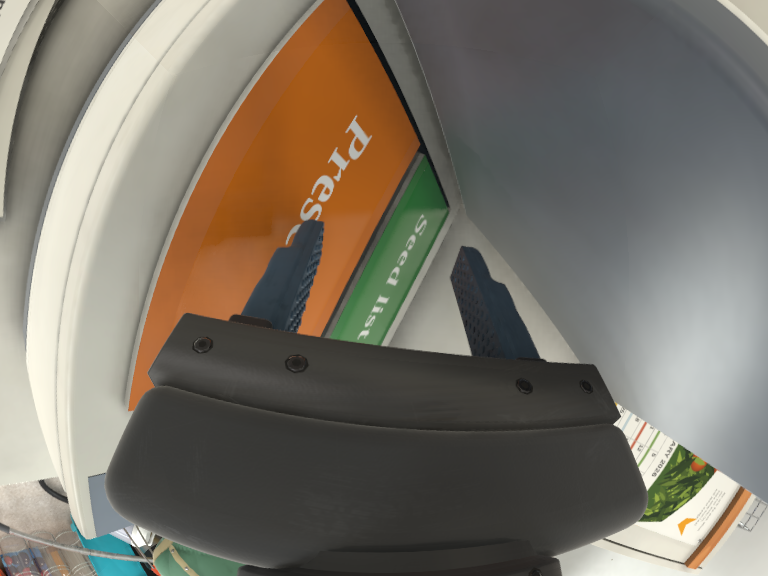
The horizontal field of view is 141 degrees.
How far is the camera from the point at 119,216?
77mm

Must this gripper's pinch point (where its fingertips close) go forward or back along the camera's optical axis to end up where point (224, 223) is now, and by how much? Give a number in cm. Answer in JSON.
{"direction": "back", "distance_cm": 3.6}

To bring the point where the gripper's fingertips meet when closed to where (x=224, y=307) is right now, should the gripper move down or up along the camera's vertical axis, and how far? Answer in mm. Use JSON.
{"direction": "down", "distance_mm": 28}

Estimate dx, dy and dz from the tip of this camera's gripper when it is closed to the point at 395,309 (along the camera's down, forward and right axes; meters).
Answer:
(0.044, 0.223, 0.011)

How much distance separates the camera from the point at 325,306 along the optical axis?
22.3cm

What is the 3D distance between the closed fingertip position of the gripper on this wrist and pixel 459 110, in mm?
101

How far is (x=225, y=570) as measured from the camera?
1.348ft

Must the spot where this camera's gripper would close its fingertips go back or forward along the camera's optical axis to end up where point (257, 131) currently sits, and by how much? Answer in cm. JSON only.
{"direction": "back", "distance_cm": 4.6}

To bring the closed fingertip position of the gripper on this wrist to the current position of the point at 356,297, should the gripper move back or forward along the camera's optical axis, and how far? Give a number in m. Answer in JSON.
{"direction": "forward", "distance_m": 0.110}

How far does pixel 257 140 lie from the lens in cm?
10.8

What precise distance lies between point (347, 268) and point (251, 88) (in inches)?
5.79

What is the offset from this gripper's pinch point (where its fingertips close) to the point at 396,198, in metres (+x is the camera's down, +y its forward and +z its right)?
(-0.055, 0.096, 0.007)

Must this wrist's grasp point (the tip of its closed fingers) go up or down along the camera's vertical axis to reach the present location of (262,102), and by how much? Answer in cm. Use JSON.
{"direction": "up", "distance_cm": 5.3}

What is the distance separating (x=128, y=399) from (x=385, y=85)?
8.30 inches

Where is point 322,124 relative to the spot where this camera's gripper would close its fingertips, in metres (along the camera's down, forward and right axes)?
(-0.060, -0.018, -0.033)

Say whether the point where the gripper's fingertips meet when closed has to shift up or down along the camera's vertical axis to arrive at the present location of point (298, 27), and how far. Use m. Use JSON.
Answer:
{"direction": "up", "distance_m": 0.086}

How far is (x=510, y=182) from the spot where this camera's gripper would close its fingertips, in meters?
0.100

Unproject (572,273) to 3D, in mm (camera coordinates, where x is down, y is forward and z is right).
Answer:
(-10, 191, 132)

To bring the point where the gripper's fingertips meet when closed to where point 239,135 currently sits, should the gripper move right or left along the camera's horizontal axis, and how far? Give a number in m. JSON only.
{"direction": "left", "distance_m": 0.058}

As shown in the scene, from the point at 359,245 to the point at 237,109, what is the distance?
140 mm
